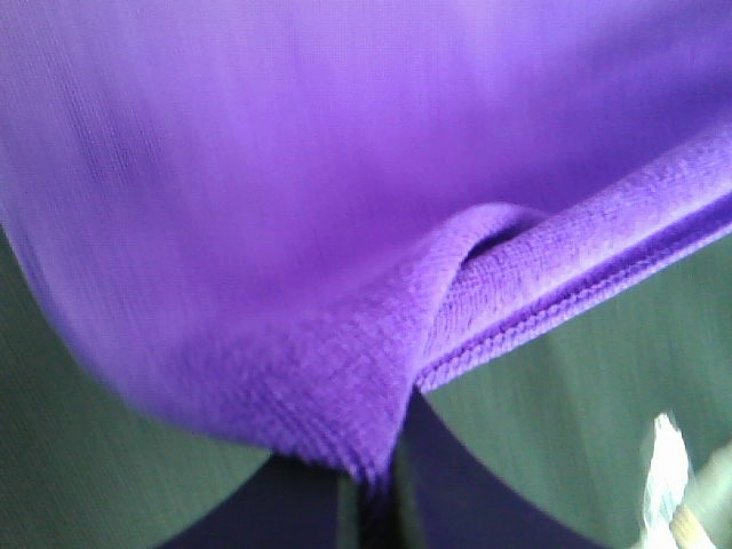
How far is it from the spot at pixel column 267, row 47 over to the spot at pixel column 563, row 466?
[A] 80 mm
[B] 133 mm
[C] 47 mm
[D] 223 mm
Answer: [D] 223 mm
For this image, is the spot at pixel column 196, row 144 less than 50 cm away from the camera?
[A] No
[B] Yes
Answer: [B] Yes
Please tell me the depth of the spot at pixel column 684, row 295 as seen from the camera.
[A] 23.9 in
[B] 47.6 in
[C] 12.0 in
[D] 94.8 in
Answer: [C] 12.0 in
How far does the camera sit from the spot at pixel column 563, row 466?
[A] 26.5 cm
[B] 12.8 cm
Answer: [A] 26.5 cm
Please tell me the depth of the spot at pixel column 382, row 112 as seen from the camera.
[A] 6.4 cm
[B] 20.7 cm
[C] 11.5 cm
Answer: [B] 20.7 cm
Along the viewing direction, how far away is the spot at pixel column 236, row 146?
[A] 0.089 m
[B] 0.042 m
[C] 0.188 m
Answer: [C] 0.188 m
